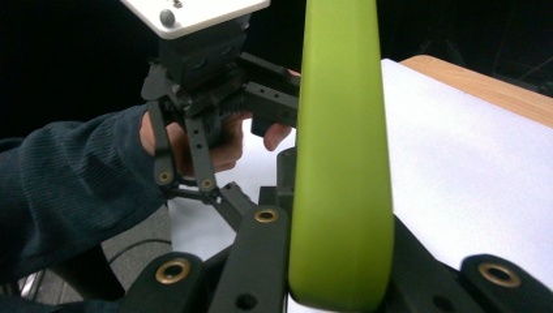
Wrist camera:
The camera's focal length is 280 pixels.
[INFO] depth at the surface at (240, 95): 0.189 meters.
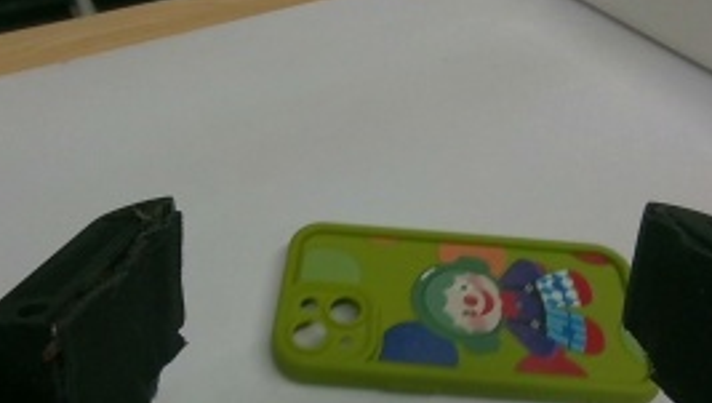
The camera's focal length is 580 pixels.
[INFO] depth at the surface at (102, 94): 0.347 meters.
